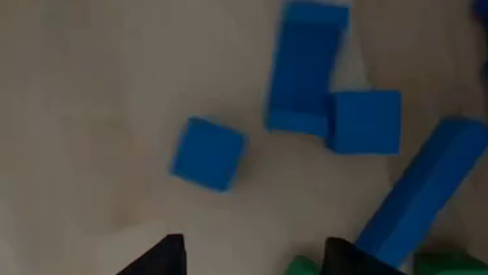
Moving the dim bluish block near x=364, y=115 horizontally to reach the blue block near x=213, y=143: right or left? left
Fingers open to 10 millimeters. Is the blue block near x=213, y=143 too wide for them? yes
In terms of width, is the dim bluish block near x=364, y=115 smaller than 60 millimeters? yes
